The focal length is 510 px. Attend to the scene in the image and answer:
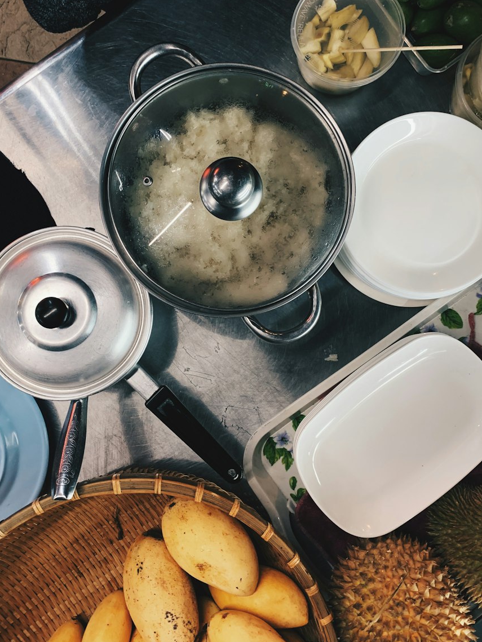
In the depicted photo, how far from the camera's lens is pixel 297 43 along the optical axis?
33.6 inches

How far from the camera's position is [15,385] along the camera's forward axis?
76 cm

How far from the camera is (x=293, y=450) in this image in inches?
36.6

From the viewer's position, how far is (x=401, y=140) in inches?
34.2

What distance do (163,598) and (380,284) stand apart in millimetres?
592

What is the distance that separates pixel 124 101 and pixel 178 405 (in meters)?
0.55

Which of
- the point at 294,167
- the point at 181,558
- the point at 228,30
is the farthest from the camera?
the point at 228,30

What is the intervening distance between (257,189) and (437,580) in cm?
71

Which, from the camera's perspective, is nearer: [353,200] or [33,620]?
[353,200]

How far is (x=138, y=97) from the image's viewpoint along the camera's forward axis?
62cm

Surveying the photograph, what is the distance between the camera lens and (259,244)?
63 centimetres

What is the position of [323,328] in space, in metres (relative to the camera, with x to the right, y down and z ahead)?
(0.15, 0.01, 0.95)

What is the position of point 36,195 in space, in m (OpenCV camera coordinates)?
(-0.37, -0.23, 0.91)

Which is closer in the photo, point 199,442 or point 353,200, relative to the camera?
point 353,200

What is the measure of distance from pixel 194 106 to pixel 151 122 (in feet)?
0.18

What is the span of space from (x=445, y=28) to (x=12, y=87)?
0.75m

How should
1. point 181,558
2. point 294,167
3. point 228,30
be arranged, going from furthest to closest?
1. point 228,30
2. point 181,558
3. point 294,167

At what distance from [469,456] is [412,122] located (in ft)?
1.94

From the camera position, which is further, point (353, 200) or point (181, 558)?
point (181, 558)

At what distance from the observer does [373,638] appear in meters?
0.84

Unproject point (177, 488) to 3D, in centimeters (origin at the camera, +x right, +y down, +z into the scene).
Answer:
(-10, 25, 77)

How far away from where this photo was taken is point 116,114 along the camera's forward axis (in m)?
0.91

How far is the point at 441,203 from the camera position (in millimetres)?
872
